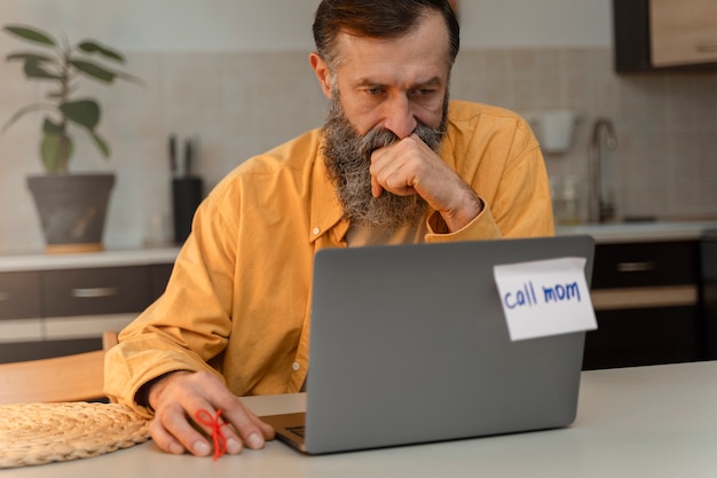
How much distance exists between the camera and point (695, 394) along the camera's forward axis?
5.14 feet

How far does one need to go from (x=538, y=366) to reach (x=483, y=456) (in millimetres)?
130

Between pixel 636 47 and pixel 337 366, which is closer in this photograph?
pixel 337 366

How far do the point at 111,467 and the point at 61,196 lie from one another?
106 inches

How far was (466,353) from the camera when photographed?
4.00 feet

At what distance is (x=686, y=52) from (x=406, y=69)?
268 centimetres

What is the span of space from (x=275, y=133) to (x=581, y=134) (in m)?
1.30

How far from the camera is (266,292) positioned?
1954 mm

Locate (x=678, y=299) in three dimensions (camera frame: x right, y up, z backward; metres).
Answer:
(1.18, -0.22, -3.93)

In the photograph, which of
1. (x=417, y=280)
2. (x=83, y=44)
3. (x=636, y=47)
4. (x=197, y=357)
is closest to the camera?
(x=417, y=280)

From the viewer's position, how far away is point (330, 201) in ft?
6.58

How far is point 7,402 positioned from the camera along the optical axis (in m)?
1.79

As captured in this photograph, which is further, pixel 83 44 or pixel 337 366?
pixel 83 44

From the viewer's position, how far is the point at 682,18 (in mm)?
4160

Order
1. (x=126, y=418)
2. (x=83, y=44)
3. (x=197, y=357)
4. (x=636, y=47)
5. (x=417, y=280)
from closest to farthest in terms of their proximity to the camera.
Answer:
1. (x=417, y=280)
2. (x=126, y=418)
3. (x=197, y=357)
4. (x=83, y=44)
5. (x=636, y=47)

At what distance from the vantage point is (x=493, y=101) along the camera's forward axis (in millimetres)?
4402

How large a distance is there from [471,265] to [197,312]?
75 centimetres

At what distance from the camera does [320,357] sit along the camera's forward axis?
1.17 m

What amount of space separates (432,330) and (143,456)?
15.1 inches

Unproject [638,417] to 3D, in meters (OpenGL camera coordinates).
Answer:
(0.37, -0.24, -1.42)

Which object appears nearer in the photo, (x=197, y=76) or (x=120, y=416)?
(x=120, y=416)

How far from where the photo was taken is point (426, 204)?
1951mm

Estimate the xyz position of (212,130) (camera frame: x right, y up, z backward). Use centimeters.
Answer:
(-57, 42, -417)
